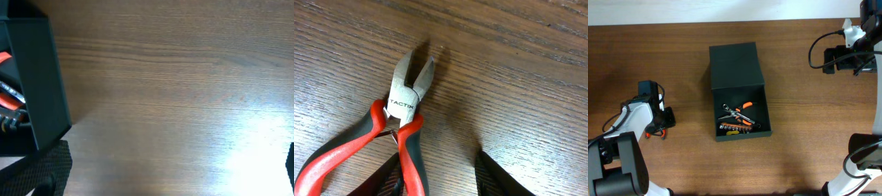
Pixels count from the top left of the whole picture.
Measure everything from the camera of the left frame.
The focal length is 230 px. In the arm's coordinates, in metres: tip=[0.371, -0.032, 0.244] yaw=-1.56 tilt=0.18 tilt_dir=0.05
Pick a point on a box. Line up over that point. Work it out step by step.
Box: at (35, 78)
Where the gripper would land: (180, 52)
Offset right in the image ~ -0.194 m
Offset up in the image ~ -0.028 m
Image right, in the arm's axes = (cos(yaw), sin(yaw)) = (cos(-1.56), sin(-1.56)) = (0.011, -1.000)
Image up, in the arm's axes = (-sin(yaw), cos(yaw)) = (1.000, 0.011)
Move = offset right * image right + offset up * image up = -0.194 * (0.011, -1.000) + (-0.028) * (1.000, 0.011) = (-0.030, 0.194) m
Target = tip + move = (0.371, -0.032) + (-0.030, 0.194) = (0.341, 0.162) m
Length of the move = sqrt((-0.030)**2 + 0.194**2) = 0.196 m
Lined up to begin with (within 0.02 m)? 0.196 >= 0.02, so no
